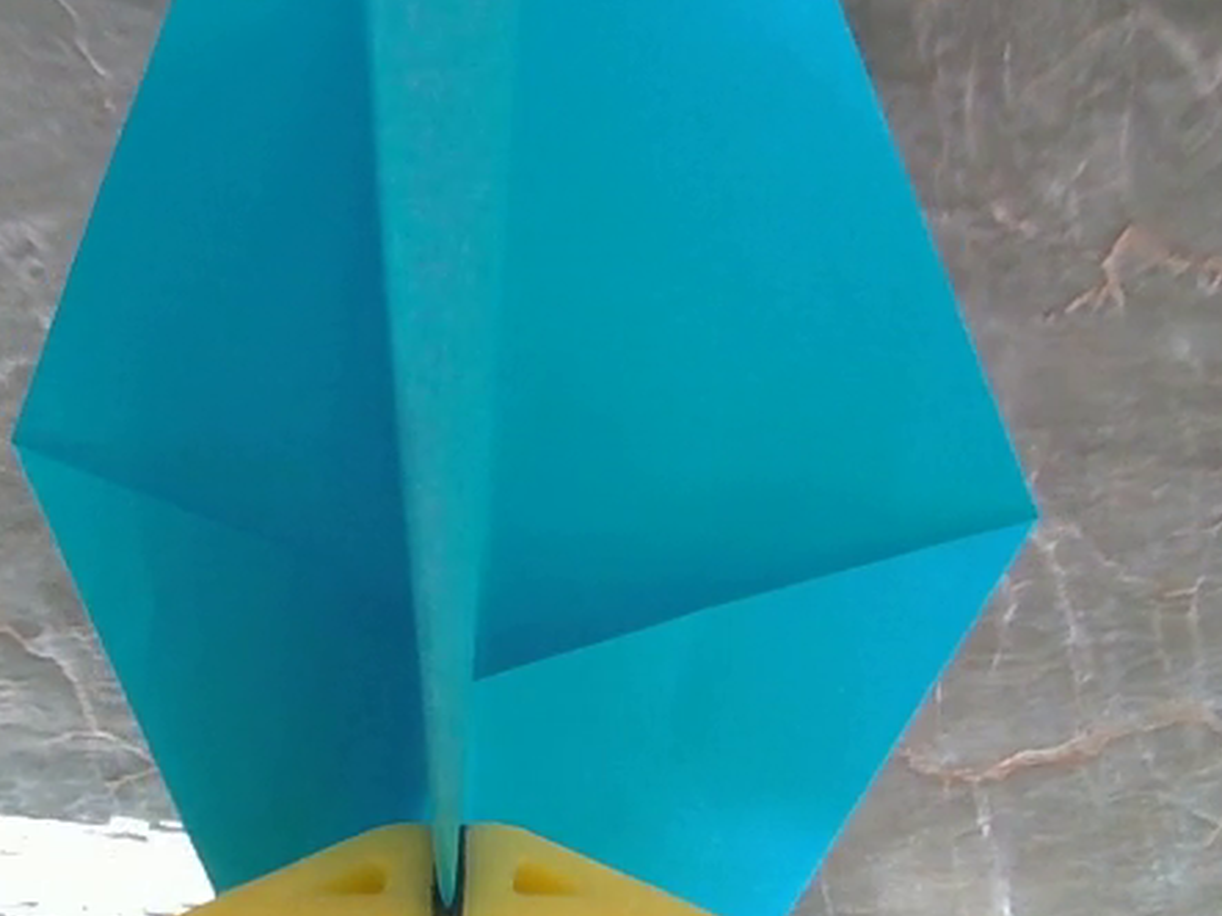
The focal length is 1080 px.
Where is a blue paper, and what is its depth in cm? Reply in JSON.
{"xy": [517, 453], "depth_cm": 10.5}
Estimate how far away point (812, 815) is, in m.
0.120
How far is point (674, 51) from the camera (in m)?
0.101
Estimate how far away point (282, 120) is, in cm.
10.5
